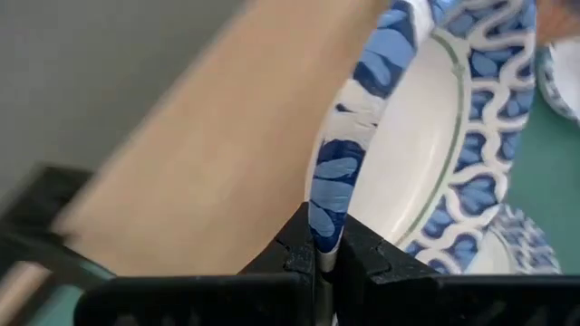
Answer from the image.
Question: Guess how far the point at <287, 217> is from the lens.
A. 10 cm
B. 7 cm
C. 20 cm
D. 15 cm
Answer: C

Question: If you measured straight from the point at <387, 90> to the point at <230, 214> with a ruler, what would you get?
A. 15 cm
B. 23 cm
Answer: A

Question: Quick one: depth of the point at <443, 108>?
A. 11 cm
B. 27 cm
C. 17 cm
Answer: C

